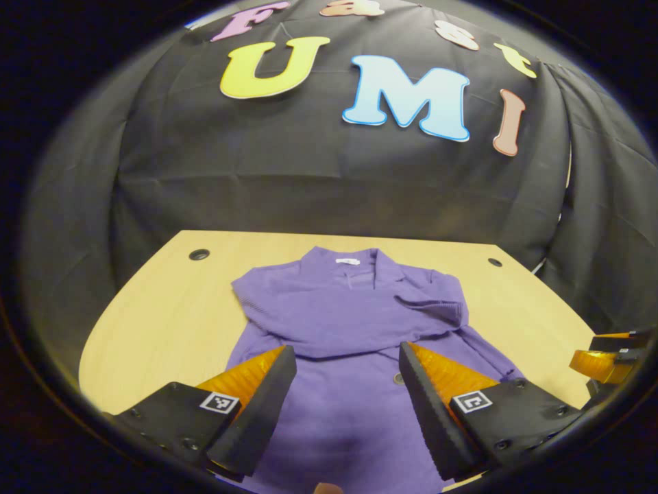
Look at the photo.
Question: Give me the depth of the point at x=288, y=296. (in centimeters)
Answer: 34.7 centimeters.

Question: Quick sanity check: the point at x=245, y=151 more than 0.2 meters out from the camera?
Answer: Yes.

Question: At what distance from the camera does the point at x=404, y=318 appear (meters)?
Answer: 0.293 meters.

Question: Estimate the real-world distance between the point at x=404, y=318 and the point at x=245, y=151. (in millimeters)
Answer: 611 millimeters.

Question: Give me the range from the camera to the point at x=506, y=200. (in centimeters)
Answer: 59.2 centimeters.

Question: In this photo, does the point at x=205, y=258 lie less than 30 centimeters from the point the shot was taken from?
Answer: No.

